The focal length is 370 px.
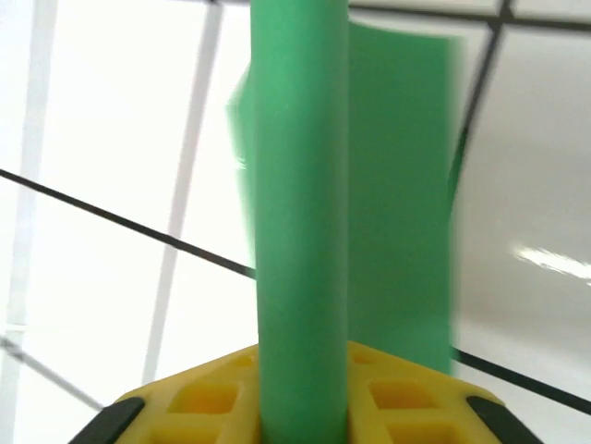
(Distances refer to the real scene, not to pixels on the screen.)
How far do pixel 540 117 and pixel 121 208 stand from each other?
0.17 meters

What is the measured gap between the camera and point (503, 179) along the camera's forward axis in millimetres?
107

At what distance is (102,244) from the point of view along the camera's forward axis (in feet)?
0.58

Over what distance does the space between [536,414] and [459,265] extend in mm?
50

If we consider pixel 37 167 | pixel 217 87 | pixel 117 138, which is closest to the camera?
pixel 217 87

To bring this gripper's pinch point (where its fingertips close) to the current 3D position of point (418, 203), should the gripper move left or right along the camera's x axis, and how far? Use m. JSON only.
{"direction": "right", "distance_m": 0.036}

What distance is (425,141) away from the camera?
0.11m

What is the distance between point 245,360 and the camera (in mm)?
78

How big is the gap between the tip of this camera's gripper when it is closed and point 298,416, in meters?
0.04

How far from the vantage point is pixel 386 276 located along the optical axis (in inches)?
4.51

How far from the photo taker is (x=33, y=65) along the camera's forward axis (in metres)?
0.18

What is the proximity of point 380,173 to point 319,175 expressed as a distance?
0.06m

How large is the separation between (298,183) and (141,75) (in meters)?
0.14

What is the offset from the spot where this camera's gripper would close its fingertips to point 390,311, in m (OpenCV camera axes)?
(0.028, -0.007, 0.023)

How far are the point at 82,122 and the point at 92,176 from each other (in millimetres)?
26

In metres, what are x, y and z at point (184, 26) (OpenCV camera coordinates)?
(-0.045, -0.080, 0.146)

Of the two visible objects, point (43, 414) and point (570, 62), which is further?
point (43, 414)

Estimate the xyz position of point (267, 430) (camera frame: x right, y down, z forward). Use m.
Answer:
(-0.005, 0.033, 0.059)

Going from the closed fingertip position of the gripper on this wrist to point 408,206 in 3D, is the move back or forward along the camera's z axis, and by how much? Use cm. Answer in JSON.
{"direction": "forward", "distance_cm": 1.8}

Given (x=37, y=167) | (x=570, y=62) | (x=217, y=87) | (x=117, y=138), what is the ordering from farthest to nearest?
1. (x=37, y=167)
2. (x=117, y=138)
3. (x=217, y=87)
4. (x=570, y=62)

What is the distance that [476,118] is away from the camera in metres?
0.11

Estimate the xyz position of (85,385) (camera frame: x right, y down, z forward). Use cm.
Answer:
(-11.1, 8.4, 19.1)

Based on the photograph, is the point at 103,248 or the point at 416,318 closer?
the point at 416,318

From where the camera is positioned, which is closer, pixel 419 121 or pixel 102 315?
pixel 419 121

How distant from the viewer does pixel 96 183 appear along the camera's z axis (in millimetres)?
173

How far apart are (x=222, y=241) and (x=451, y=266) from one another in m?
0.09

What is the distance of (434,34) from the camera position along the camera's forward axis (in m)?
0.11
